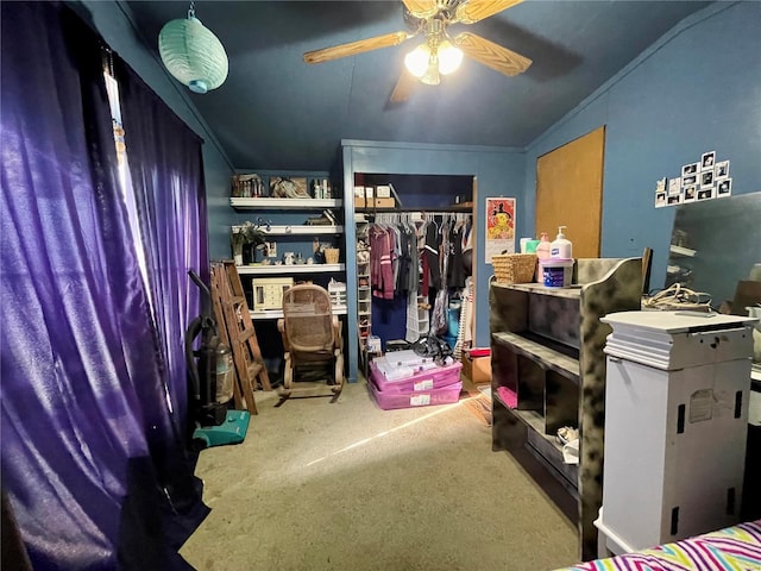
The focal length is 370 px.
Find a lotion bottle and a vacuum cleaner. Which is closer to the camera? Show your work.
Lotion bottle: at (541, 256), depth: about 183.0 cm
Vacuum cleaner: at (212, 380), depth: about 225.7 cm
Comparison: 183.0 < 225.7
Closer: lotion bottle
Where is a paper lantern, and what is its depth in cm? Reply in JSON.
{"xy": [193, 54], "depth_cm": 154.4}
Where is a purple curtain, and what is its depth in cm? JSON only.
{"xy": [168, 219], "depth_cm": 198.3}
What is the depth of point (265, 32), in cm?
194.5
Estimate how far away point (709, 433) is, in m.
1.227
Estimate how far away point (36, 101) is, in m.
1.190
